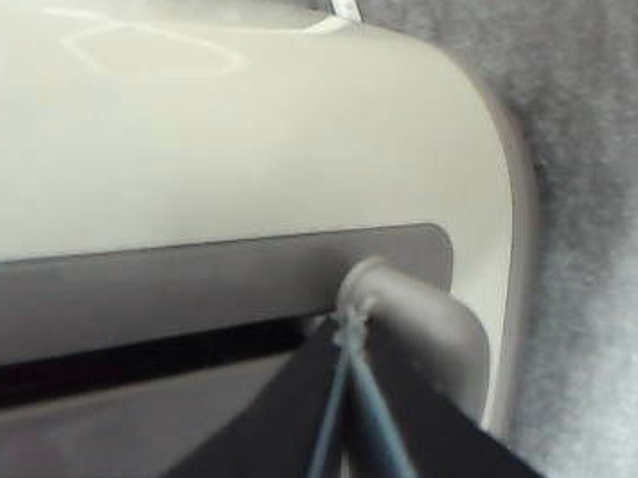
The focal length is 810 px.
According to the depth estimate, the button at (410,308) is 14 cm from the camera.
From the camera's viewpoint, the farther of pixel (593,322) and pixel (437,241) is pixel (593,322).
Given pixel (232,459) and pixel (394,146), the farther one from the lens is pixel (394,146).
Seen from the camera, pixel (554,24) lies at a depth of 19 cm.
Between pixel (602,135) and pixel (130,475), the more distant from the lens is pixel (602,135).
